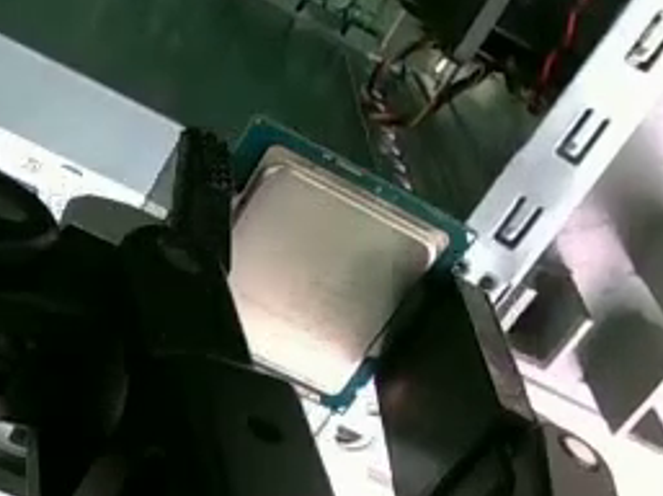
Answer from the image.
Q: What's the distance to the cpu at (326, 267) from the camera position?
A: Approximately 0.157 metres
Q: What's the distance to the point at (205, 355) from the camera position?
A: Approximately 0.097 metres
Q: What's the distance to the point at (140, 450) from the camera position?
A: Approximately 0.091 metres
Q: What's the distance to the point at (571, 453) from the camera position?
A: Approximately 0.123 metres
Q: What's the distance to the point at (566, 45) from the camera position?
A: Approximately 0.212 metres
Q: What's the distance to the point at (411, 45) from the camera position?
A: Approximately 0.313 metres
